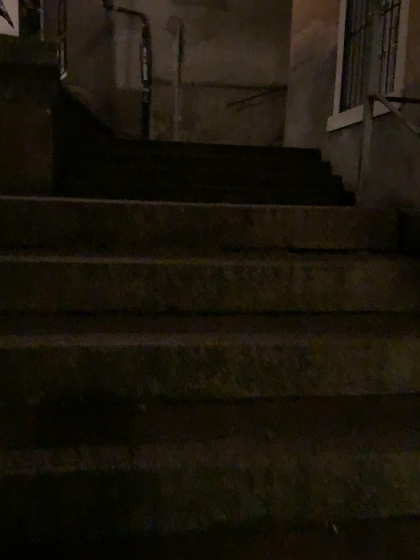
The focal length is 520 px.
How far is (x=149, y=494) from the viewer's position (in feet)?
3.57

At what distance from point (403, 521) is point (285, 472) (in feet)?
1.10

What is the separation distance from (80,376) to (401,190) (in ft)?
10.8

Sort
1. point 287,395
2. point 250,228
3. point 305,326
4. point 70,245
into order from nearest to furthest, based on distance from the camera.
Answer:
point 287,395 → point 305,326 → point 70,245 → point 250,228

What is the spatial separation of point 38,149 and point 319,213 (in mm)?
1948

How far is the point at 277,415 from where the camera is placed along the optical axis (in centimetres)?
134

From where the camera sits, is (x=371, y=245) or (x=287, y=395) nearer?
(x=287, y=395)

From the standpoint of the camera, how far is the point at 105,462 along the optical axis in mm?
1079

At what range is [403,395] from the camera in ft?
4.84

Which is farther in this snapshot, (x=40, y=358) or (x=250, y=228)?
(x=250, y=228)

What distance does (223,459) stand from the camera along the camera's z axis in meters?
1.11

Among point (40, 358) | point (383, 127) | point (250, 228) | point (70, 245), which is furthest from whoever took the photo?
point (383, 127)

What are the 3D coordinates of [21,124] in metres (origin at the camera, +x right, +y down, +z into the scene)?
(-1.13, -0.94, 3.16)

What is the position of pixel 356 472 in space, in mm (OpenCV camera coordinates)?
(329, 431, 1168)

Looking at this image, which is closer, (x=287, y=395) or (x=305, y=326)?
(x=287, y=395)

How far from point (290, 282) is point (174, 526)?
2.84 feet

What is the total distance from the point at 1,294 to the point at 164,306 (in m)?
0.49

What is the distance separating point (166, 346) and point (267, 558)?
560 millimetres

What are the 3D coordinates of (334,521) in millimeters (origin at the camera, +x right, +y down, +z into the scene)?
(283, 549, 1182)

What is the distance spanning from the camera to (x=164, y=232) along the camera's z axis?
6.35ft

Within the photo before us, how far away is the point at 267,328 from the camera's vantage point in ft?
5.09

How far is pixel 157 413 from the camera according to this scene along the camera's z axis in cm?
133

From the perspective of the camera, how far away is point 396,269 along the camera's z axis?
182cm
